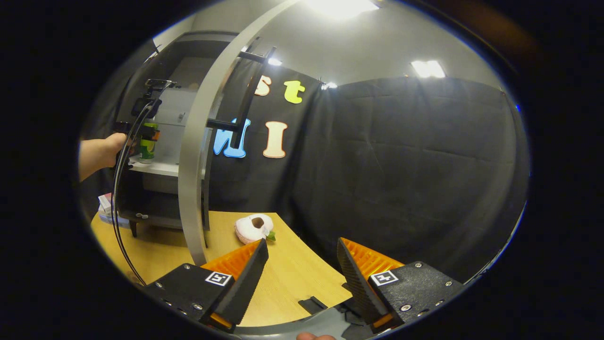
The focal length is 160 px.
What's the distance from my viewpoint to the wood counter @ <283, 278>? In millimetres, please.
Around 367 mm
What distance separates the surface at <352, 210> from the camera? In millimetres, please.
Around 762 mm
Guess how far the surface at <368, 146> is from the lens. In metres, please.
Around 0.760 m
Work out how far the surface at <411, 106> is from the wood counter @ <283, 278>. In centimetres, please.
Around 105.4 cm
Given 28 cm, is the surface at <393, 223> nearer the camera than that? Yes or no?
No
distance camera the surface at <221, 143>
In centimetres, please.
Around 77.5 cm
